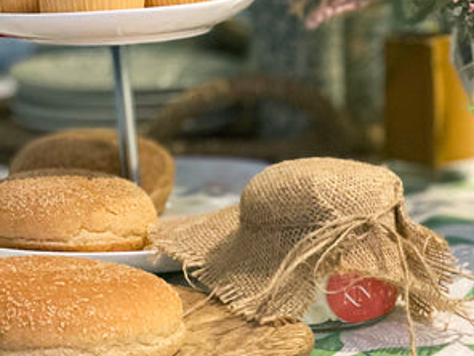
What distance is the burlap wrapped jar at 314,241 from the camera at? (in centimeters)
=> 94.9 centimeters
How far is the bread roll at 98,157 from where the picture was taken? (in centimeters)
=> 112.5 centimeters
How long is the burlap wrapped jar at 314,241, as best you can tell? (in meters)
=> 0.166 meters
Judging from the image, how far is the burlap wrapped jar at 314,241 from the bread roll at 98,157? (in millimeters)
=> 240 millimeters
